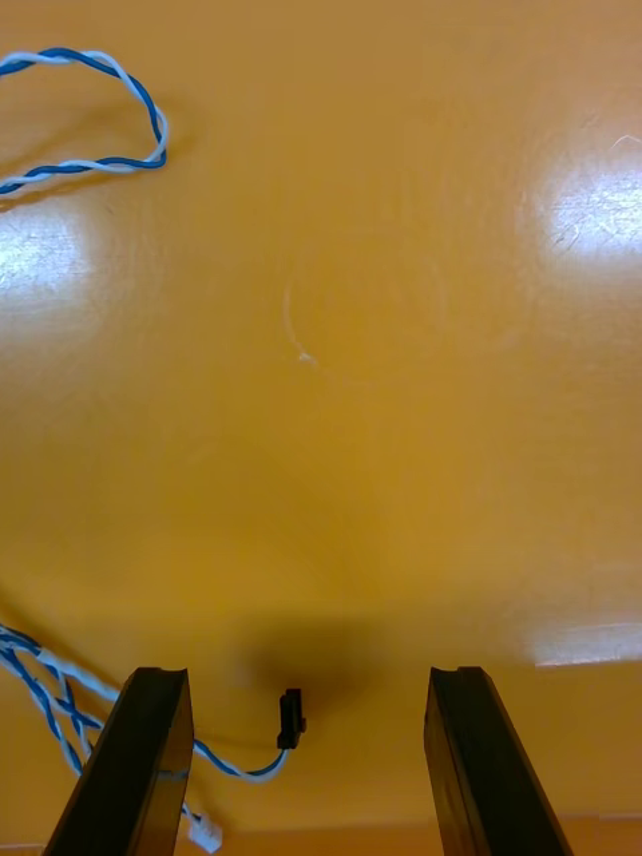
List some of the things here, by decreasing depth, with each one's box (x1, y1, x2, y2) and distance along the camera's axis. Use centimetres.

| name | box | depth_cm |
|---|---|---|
| blue white twisted cable | [0, 625, 288, 853] | 12.6 |
| blue white twisted cable | [0, 47, 169, 195] | 10.4 |

